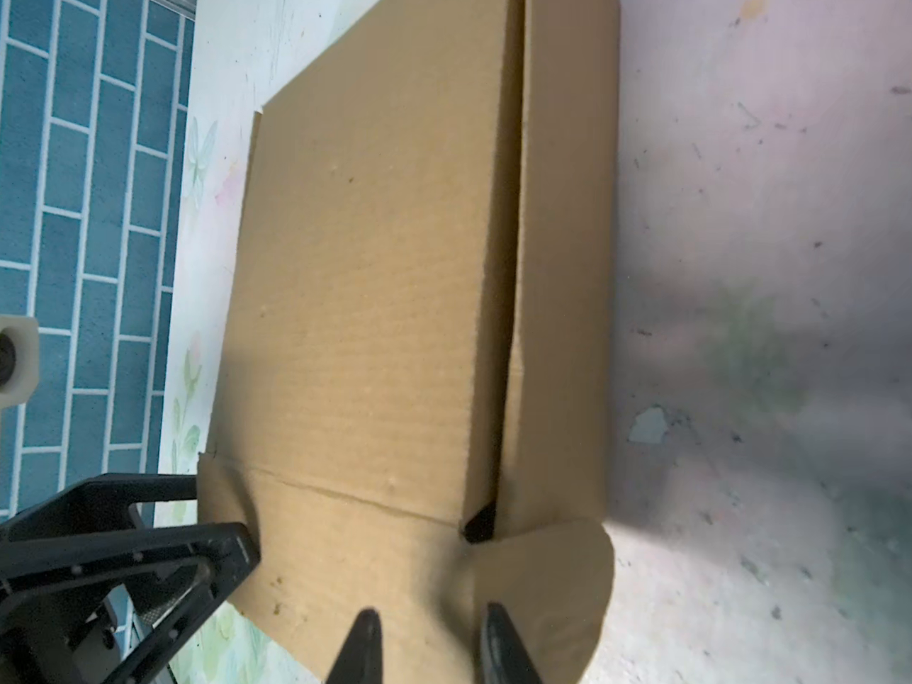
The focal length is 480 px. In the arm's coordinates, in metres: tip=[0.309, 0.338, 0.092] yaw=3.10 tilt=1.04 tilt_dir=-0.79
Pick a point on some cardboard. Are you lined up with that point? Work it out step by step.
Cardboard: at (409, 401)
Where the gripper would land if it went straight down: (428, 630)
Gap right in the picture ~ -0.009 m
Gap up in the picture ~ 0.044 m
Picture right, in the arm's axes = (cos(yaw), sin(yaw)) = (cos(3.10), sin(3.10)) = (-0.999, 0.042)
Picture up, in the arm's axes = (-sin(yaw), cos(yaw)) = (-0.042, -0.999)
Move = gap right * picture right + gap up * picture up = -0.009 * (-0.999, 0.042) + 0.044 * (-0.042, -0.999) = (0.007, -0.044) m
New position = tip + move = (0.309, 0.338) + (0.007, -0.044) = (0.316, 0.294) m
Distance to move = sqrt(0.007**2 + (-0.044)**2) = 0.045 m
Lined up (within 0.02 m)? 0.045 >= 0.02, so no
